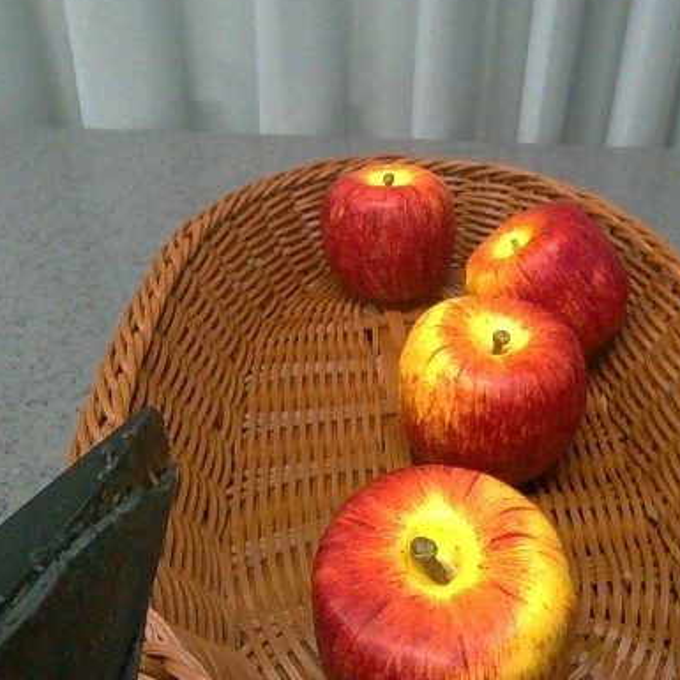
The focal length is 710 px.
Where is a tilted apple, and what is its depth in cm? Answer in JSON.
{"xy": [550, 269], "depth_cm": 29.1}
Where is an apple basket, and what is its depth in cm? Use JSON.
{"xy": [265, 398], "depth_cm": 31.7}
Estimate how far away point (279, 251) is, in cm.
39.0
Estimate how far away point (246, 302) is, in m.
0.359
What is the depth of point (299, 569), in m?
0.239
